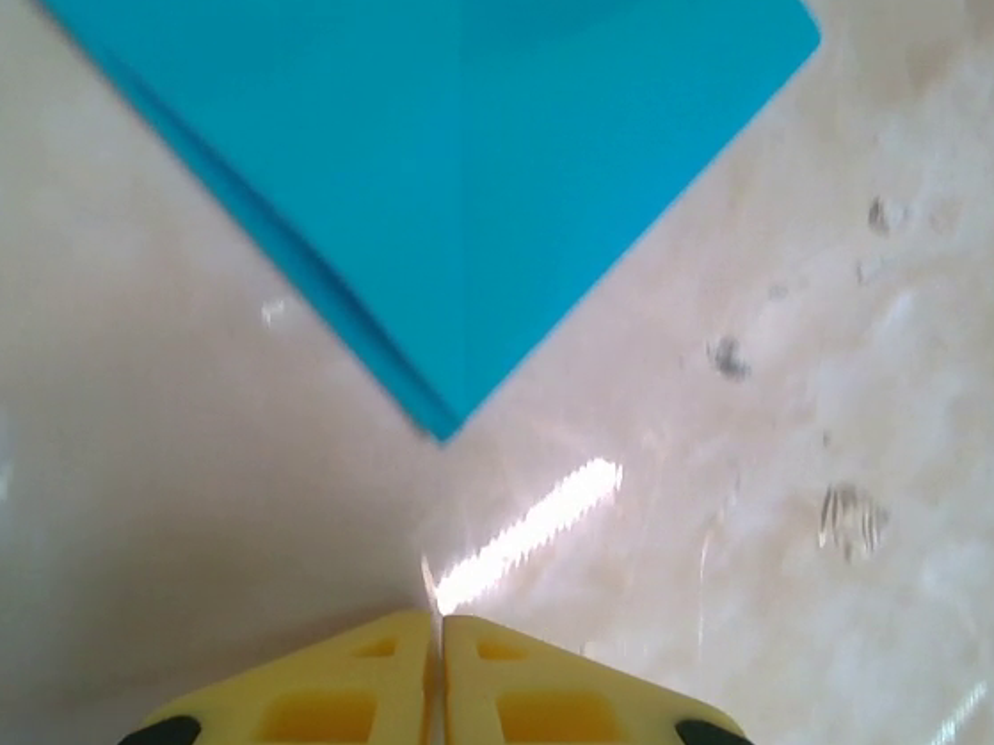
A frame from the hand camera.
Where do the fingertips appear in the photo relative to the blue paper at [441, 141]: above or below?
Below
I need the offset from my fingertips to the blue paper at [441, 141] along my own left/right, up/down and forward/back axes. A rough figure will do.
Right 0 millimeters / up 61 millimeters / forward 31 millimeters
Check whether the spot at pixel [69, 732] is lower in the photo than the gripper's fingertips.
Yes
